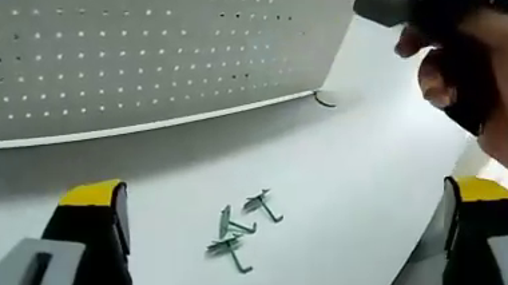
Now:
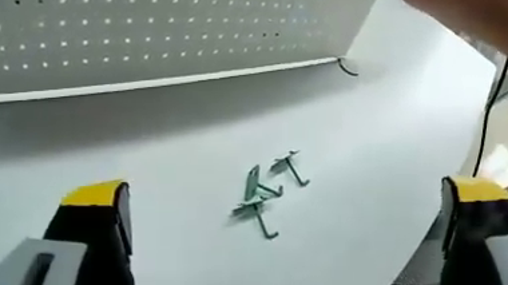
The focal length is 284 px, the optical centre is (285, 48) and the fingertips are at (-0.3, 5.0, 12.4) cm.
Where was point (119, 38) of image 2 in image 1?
[94, 89]
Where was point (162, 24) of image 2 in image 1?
[134, 75]
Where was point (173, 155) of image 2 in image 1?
[150, 197]
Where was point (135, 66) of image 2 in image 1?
[112, 114]
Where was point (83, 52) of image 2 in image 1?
[62, 104]
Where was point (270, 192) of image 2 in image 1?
[243, 229]
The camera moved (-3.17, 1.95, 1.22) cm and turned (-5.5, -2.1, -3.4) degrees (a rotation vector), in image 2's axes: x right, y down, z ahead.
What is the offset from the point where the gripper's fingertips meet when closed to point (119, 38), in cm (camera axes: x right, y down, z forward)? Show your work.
Same point in image 1: (94, 89)
Lens distortion: too large to triangulate
Depth by eye: about 27.9 cm
Right of the camera: about -18.6 cm
Down from the camera: about -1.2 cm
From the fingertips = (right, down, depth) - fingertips = (-18.6, -1.2, 27.9) - (-0.3, 5.0, 12.4) = (-18.3, -6.2, 15.5) cm
If I closed now, would that point be between the fingertips? no
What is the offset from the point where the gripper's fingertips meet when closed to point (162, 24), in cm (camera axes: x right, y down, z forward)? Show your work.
Same point in image 1: (134, 75)
Lens distortion: too large to triangulate
Depth by eye: about 30.6 cm
Right of the camera: about -14.2 cm
Down from the camera: about -2.8 cm
From the fingertips = (right, down, depth) - fingertips = (-14.2, -2.8, 30.6) - (-0.3, 5.0, 12.4) = (-13.9, -7.8, 18.2) cm
If I closed now, would that point be between the fingertips? no
